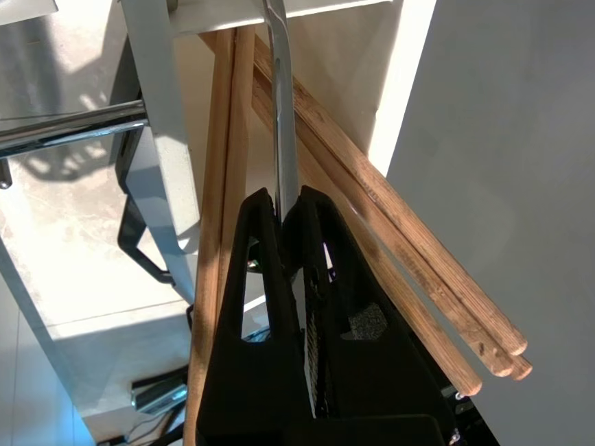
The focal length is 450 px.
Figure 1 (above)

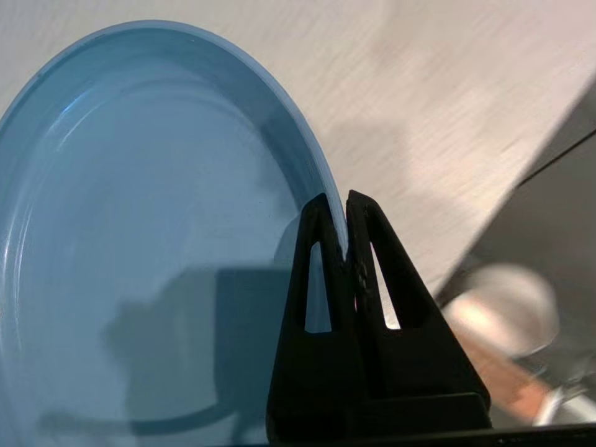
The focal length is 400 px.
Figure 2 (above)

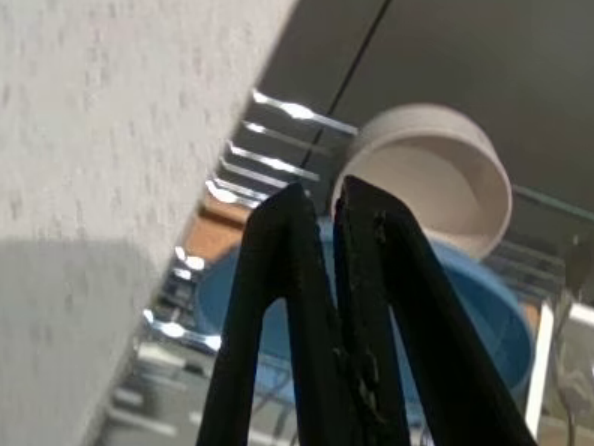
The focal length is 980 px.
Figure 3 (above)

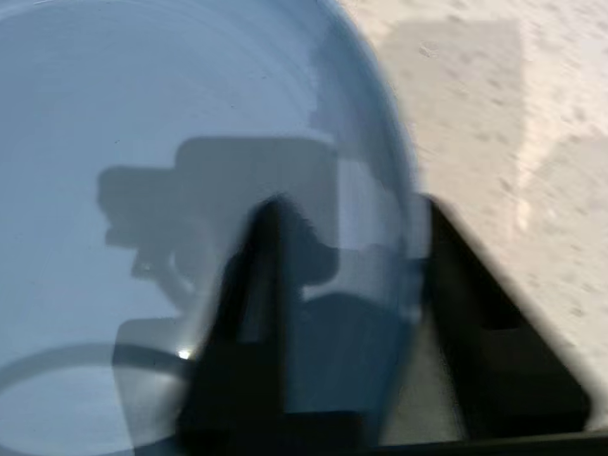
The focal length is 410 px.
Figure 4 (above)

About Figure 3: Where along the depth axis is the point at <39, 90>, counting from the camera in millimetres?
About 302 millimetres.
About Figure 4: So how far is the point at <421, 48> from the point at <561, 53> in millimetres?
approx 45 millimetres
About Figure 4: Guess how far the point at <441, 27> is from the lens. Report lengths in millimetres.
The point at <441, 27> sits about 131 millimetres away.
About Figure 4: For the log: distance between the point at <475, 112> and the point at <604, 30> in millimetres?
The distance is about 49 millimetres.
